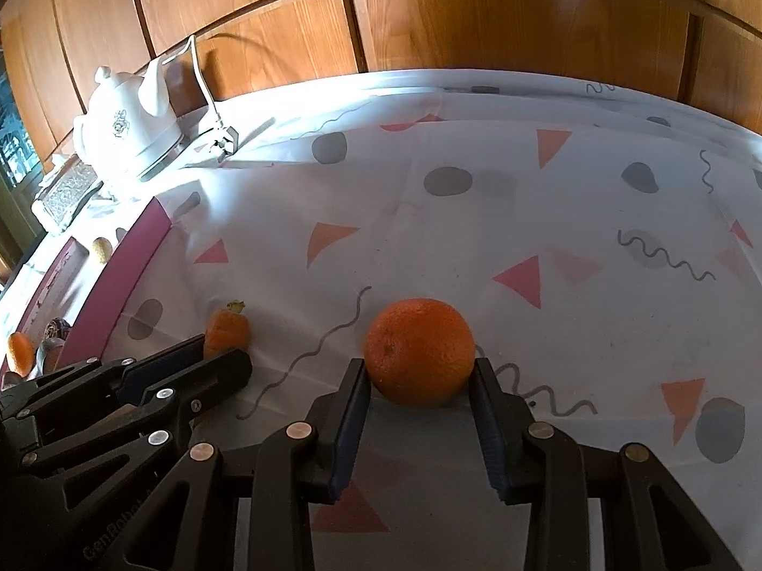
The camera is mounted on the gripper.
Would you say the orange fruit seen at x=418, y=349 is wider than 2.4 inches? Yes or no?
no

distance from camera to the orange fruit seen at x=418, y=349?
roughly 10.1 centimeters

